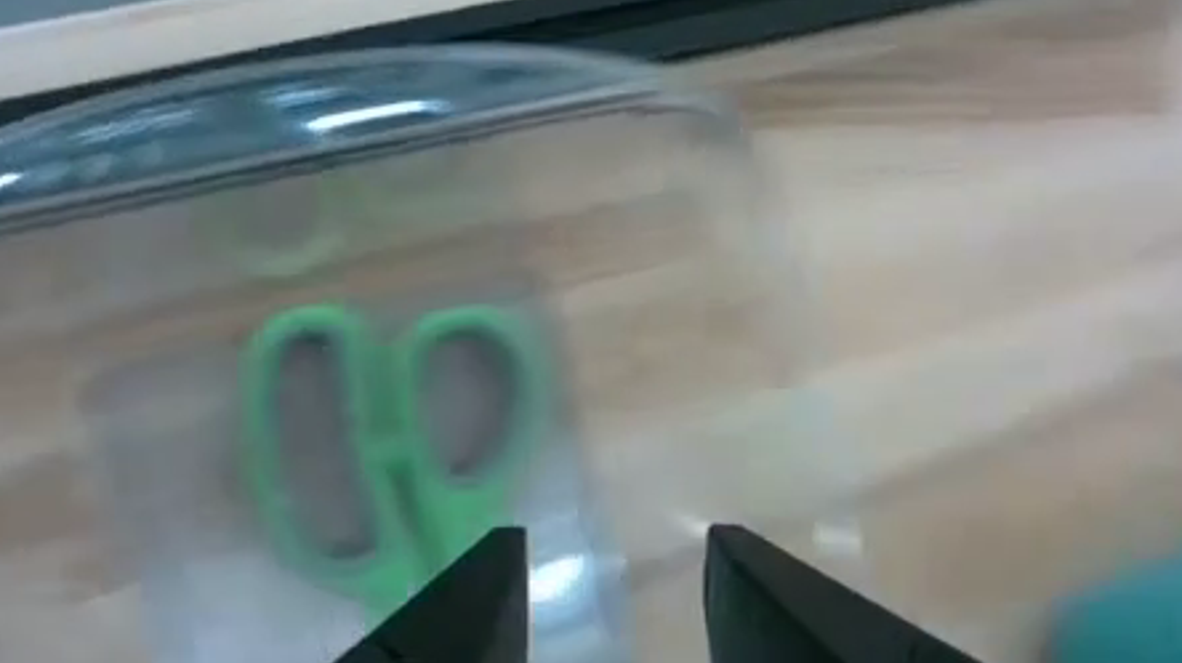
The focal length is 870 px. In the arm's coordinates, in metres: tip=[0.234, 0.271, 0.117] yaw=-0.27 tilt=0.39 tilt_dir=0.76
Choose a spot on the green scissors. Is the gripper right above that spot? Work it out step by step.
Green scissors: at (437, 504)
Spot straight below the gripper: (484, 470)
Offset right in the image ≈ -0.012 m
Offset up in the image ≈ -0.009 m
Image right, in the arm's axes = (cos(yaw), sin(yaw)) = (cos(-0.27), sin(-0.27)) = (0.964, -0.267)
Image up, in the arm's axes = (-sin(yaw), cos(yaw)) = (0.267, 0.964)
Move = offset right × image right + offset up × image up = -0.012 × (0.964, -0.267) + (-0.009) × (0.267, 0.964) = (-0.014, -0.005) m
Goal = tip + move = (0.234, 0.271) + (-0.014, -0.005) = (0.220, 0.266) m
Length of the move = √((-0.014)² + (-0.005)²) = 0.015 m
Lined up (within 0.02 m)? 0.015 < 0.02, so yes
